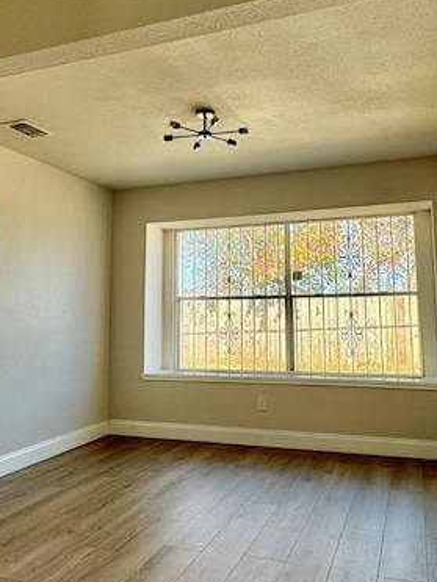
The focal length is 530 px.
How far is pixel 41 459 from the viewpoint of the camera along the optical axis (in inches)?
168

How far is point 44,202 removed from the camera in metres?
4.37

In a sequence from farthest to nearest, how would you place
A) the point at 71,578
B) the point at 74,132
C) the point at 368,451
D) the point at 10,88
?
the point at 368,451, the point at 74,132, the point at 10,88, the point at 71,578

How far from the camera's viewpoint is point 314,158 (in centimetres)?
435

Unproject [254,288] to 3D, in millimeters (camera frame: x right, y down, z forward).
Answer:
(337, -47, 5071)

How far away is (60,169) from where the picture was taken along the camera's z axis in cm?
454

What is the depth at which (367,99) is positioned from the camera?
3153 mm

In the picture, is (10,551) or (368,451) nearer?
(10,551)

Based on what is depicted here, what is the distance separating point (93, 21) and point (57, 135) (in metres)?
2.10

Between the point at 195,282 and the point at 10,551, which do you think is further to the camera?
the point at 195,282

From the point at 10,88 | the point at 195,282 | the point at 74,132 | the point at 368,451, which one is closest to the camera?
the point at 10,88

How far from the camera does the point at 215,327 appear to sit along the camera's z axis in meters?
5.20

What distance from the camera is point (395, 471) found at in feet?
13.0

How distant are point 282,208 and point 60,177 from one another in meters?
1.97

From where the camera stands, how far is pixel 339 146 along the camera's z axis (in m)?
4.05

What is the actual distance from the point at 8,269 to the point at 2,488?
152 centimetres

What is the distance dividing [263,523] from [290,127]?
248 cm

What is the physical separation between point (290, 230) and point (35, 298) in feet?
7.65

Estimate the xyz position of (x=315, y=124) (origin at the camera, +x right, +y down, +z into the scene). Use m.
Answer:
(0.66, -1.15, 3.56)

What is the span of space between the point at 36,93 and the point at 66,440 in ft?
9.54

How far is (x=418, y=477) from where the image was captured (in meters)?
3.79

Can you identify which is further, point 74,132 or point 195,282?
point 195,282

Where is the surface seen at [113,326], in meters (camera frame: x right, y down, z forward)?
(-1.04, 0.32, 5.28)
